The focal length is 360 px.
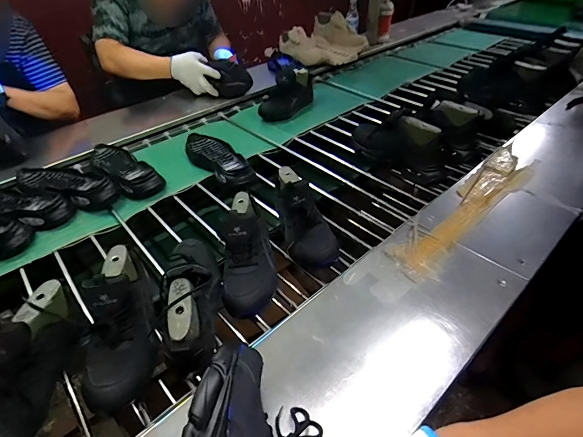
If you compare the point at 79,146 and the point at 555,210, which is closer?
the point at 555,210

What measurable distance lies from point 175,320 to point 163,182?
510 mm

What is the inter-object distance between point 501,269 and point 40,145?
1.324m

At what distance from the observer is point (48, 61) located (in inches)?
45.32

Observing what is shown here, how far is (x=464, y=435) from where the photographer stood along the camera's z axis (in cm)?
32.2

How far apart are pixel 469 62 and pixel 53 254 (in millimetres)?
1664

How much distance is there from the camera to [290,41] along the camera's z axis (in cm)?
150.0

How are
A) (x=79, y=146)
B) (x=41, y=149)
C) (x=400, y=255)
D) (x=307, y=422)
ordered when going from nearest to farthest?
(x=307, y=422)
(x=400, y=255)
(x=41, y=149)
(x=79, y=146)

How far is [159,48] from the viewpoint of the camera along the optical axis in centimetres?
144.3

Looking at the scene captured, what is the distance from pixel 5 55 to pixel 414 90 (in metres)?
1.334

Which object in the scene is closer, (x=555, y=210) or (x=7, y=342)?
(x=7, y=342)

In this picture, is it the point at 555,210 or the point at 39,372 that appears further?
the point at 555,210

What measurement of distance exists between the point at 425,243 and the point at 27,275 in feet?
2.565

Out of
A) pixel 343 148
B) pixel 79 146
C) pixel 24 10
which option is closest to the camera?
pixel 343 148

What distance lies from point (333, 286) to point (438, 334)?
18.0 centimetres

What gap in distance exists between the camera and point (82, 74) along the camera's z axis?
216.8 cm

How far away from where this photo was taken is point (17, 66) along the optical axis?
110.6 centimetres

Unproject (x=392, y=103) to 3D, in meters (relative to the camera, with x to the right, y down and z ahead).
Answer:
(0.351, -0.400, 1.260)

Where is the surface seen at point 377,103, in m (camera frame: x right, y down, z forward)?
(0.307, -0.410, 1.292)

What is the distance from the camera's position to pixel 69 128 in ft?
4.068

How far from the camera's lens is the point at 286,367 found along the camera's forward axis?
514 millimetres

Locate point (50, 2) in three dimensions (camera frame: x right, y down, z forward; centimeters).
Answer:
(-127.3, -114.1, 191.2)

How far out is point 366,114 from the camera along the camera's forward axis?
4.069 feet
